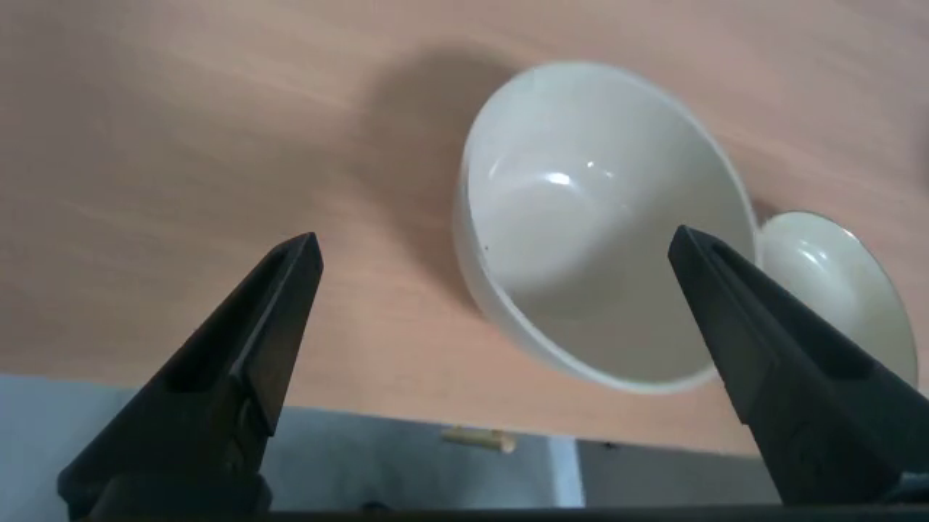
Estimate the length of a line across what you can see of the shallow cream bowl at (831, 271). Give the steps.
Real size ≈ 11.9 cm
Edge pixels: (766, 220), (912, 335)
Size in the image = √((912 − 766)² + (335 − 220)²) = 186 px
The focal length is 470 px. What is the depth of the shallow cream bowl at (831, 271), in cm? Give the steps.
Depth = focal length × real size ÷ size in the image = 470 × 11.9 ÷ 186 = 30.1 cm
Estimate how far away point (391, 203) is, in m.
0.213
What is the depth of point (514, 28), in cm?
28.2
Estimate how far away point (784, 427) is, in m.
0.081
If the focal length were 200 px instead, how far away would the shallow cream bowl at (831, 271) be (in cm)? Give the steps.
Depth = focal length × real size ÷ size in the image = 200 × 11.9 ÷ 186 = 12.8 cm
